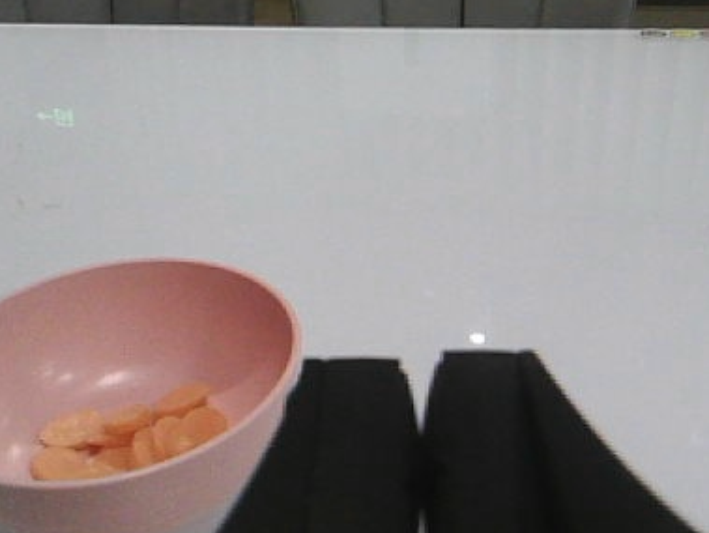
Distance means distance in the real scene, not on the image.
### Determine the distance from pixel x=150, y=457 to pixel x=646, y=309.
251 mm

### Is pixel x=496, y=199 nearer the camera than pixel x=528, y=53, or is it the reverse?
Pixel x=496, y=199

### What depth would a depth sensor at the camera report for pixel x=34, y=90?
760 mm

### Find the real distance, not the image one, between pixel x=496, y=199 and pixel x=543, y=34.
355 mm

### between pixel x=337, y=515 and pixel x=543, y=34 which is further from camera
Pixel x=543, y=34

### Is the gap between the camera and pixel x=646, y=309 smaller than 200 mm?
No

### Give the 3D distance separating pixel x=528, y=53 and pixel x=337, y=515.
782 mm

